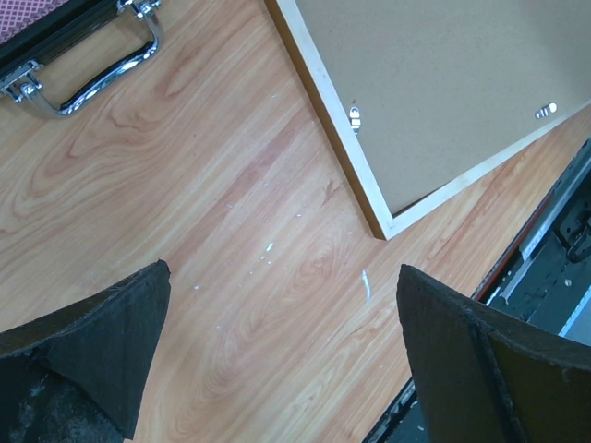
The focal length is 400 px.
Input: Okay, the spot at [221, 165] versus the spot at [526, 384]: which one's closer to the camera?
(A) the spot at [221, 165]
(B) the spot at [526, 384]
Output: B
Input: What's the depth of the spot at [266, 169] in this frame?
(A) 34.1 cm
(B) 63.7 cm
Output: A
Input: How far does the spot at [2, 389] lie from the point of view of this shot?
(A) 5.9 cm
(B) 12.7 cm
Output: A
